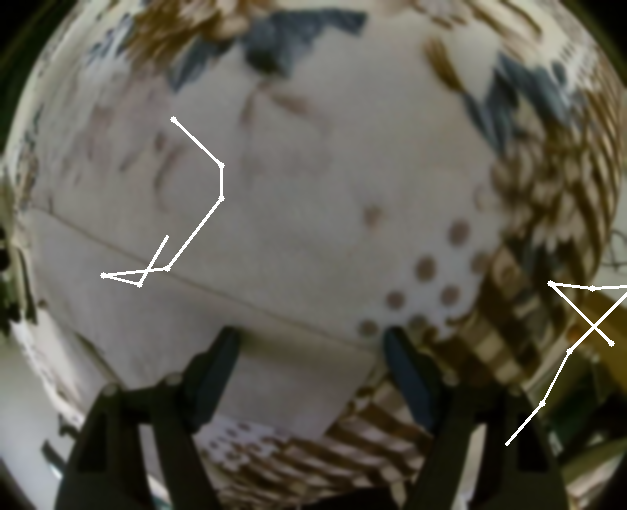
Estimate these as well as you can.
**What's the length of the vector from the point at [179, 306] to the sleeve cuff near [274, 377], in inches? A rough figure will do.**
Around 3 inches

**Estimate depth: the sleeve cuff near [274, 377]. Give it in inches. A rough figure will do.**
Around 5 inches

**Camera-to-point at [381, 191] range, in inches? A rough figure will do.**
Around 4 inches

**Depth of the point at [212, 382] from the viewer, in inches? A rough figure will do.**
Around 3 inches

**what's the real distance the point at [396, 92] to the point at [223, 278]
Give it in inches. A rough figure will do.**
Around 5 inches

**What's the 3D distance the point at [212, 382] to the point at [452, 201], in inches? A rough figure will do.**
Around 5 inches

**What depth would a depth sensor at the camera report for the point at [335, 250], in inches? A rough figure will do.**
Around 4 inches

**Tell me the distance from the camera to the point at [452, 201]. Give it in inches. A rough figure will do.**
Around 3 inches

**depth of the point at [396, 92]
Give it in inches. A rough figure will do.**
Around 3 inches

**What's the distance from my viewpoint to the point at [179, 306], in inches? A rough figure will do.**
Around 5 inches

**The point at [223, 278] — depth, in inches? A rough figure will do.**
Around 4 inches

